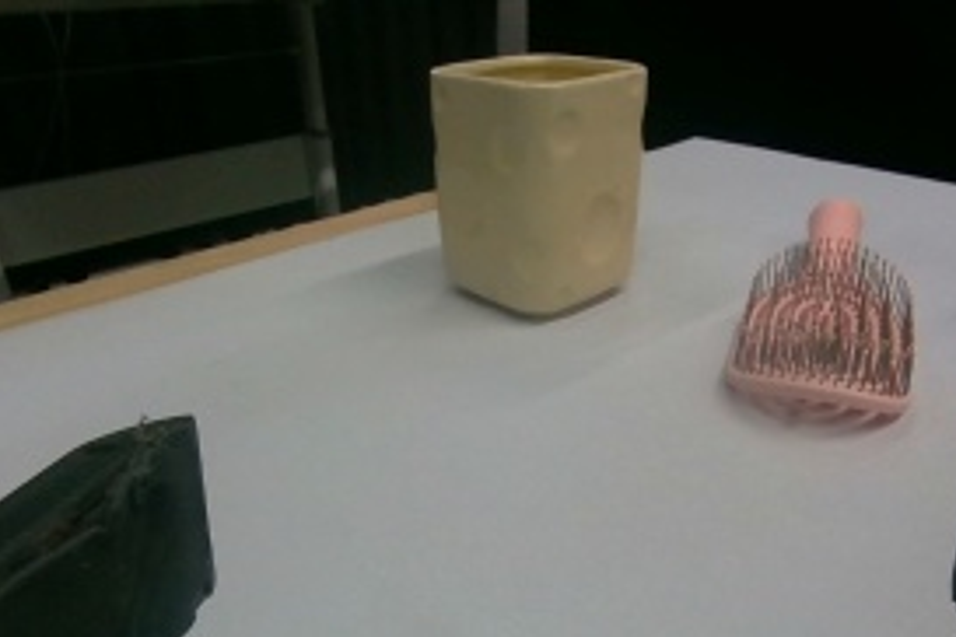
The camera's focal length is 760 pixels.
Can the hand, opened 0.14 meters, get around the cup?
[1] No
[2] Yes

2

Please estimate how far the pink hairbrush at pixel (786, 369) lies from the cup at pixel (541, 145).
[1] 0.281 meters
[2] 0.069 meters
[3] 0.140 meters

3

Estimate depth: the pink hairbrush.
[1] 0.507 meters
[2] 0.301 meters
[3] 0.179 meters

2

